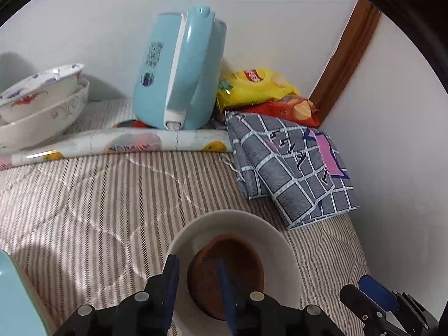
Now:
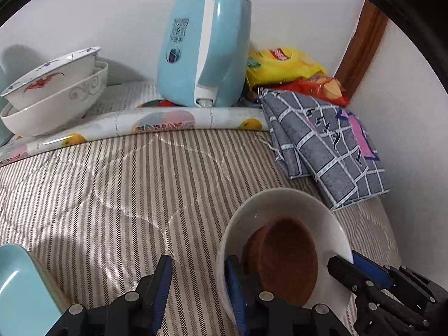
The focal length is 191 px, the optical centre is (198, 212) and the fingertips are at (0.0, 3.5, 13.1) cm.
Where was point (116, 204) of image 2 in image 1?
[86, 218]
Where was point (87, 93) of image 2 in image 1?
[67, 113]
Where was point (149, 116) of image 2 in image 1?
[121, 138]
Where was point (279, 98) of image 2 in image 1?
[243, 121]
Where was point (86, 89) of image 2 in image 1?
[66, 109]
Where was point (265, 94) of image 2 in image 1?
[230, 117]
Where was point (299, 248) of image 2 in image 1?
[245, 268]
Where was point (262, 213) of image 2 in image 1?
[209, 232]
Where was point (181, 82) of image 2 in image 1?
[153, 104]
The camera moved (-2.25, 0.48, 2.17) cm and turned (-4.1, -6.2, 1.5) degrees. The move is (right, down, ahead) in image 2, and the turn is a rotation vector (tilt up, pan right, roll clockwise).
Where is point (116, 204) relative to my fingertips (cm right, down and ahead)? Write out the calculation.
Match in image 1: (86, 218)
Lens distortion: too large to triangulate
Estimated depth ≈ 18.1 cm
Right of the camera ≈ -8.4 cm
Down from the camera ≈ -0.8 cm
From the fingertips = (right, down, depth) - fingertips = (-8.4, -0.8, 18.1) - (0.0, 3.5, 13.1) = (-8.4, -4.3, 5.0) cm
If I closed now, would that point be between the fingertips? no
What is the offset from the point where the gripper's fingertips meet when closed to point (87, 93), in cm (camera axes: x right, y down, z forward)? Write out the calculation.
Match in image 1: (67, 113)
Lens distortion: too large to triangulate
Estimated depth ≈ 18.1 cm
Right of the camera ≈ -14.6 cm
Down from the camera ≈ -15.6 cm
From the fingertips = (right, down, depth) - fingertips = (-14.6, -15.6, 18.1) - (0.0, 3.5, 13.1) = (-14.6, -19.1, 5.0) cm
If I closed now, would that point be between the fingertips? no
